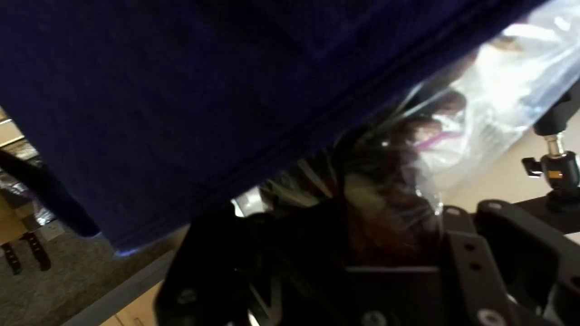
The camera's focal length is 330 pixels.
Seen from the camera, the spot at pixel 103,278 lies at a depth of 1.45 metres.
Of the pair the spot at pixel 5,198 and the spot at pixel 162,267, the one farther out is the spot at pixel 162,267.
In camera coordinates, the spot at pixel 93,306 has a depth of 1.39 metres.
Seen from the camera, the spot at pixel 154,264 lies at a depth of 1.51 metres.
The distance from the camera to the spot at pixel 114,297 comes out to 1.39 metres.
Along the camera's viewing axis, the spot at pixel 17,309 is 1.30 metres out.
The direct distance between the spot at pixel 114,297 and the spot at pixel 93,306 works out to 0.09 metres.
